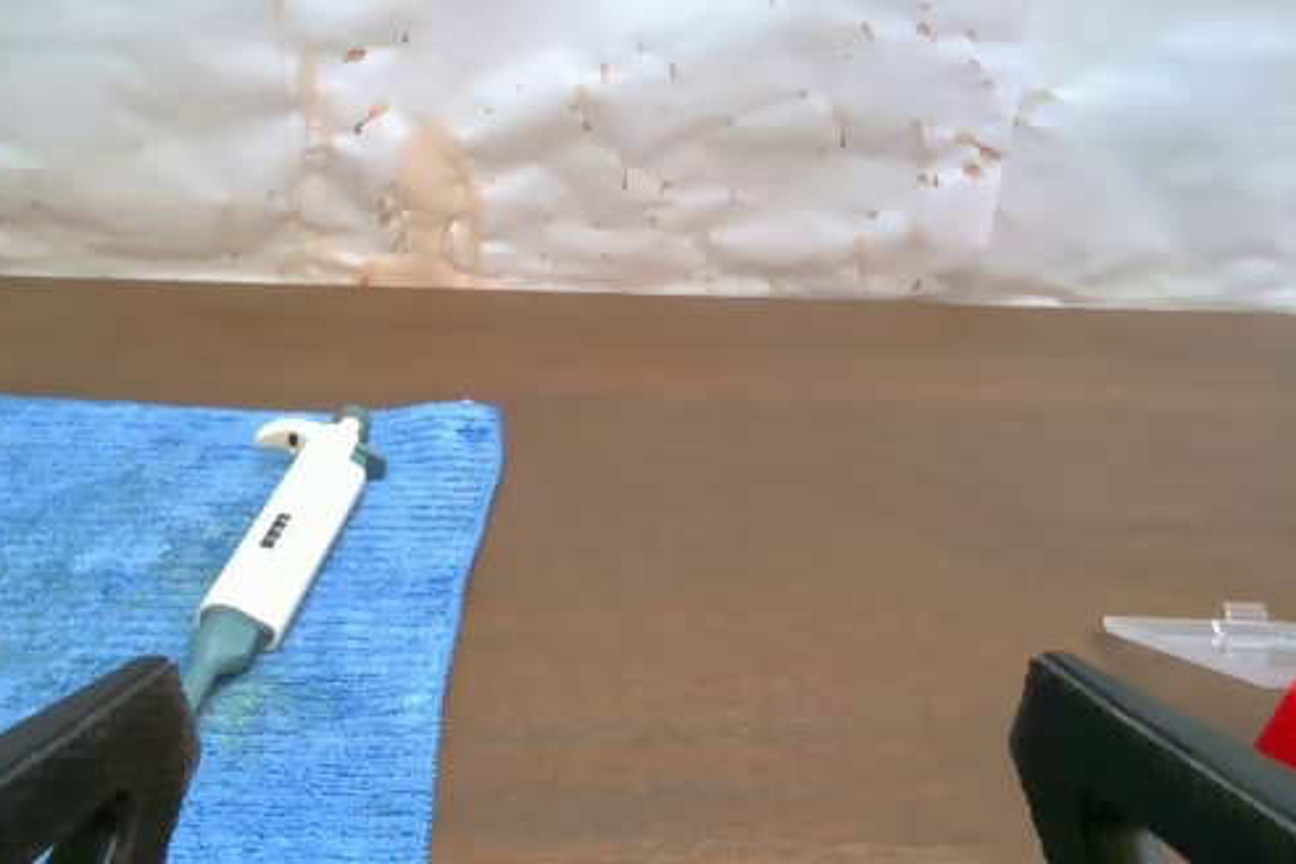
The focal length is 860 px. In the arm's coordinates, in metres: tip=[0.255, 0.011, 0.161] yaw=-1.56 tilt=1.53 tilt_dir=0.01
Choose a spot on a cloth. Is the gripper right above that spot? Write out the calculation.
Cloth: pixel (17, 559)
Spot straight below the gripper: below the image
Offset right in the image ≈ -0.245 m
Offset up in the image ≈ 0.192 m
Image right, in the arm's axes = (cos(yaw), sin(yaw)) = (cos(-1.56), sin(-1.56)) = (0.011, -1.000)
Image up, in the arm's axes = (-sin(yaw), cos(yaw)) = (1.000, 0.011)
Move = offset right × image right + offset up × image up = -0.245 × (0.011, -1.000) + 0.192 × (1.000, 0.011) = (0.189, 0.247) m
Target = tip + move = (0.255, 0.011) + (0.189, 0.247) = (0.444, 0.258) m
Length of the move = √(0.189² + 0.247²) = 0.311 m
Lined up (within 0.02 m)? 0.311 ≥ 0.02, so no
